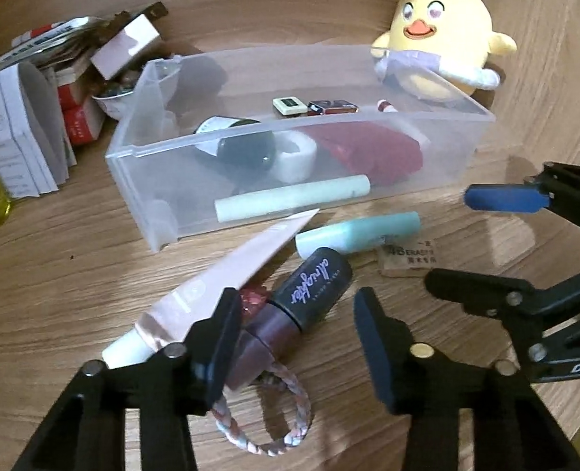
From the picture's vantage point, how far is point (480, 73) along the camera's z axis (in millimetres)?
242

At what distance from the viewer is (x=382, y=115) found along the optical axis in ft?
0.492

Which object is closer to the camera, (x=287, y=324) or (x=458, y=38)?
(x=287, y=324)

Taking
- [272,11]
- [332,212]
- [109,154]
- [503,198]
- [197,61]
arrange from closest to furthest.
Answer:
[109,154]
[503,198]
[332,212]
[197,61]
[272,11]

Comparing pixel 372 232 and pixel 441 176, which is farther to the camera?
pixel 441 176

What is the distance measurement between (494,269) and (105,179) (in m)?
0.330

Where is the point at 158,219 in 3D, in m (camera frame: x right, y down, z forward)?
(-0.078, -0.009, 0.161)

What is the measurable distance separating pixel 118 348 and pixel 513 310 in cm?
17.7

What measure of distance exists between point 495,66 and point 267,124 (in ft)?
1.290

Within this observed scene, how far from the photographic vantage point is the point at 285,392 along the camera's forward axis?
0.127 m

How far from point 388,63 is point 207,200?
0.850ft

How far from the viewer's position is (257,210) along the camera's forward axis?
18.6 cm

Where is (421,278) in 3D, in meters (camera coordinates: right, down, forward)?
(0.082, 0.028, 0.169)

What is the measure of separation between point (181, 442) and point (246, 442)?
6.4 centimetres

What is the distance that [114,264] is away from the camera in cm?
17.0

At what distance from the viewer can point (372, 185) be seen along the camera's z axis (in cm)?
19.8

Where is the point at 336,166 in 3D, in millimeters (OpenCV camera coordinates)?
(28, -43, 174)

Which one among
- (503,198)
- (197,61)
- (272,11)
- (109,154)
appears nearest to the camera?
(109,154)

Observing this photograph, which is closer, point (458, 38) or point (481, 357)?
point (481, 357)

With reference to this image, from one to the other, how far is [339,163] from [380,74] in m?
0.194

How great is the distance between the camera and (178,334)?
0.424 ft

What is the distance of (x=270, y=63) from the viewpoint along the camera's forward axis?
0.810 ft

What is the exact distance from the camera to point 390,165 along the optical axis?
0.185 m
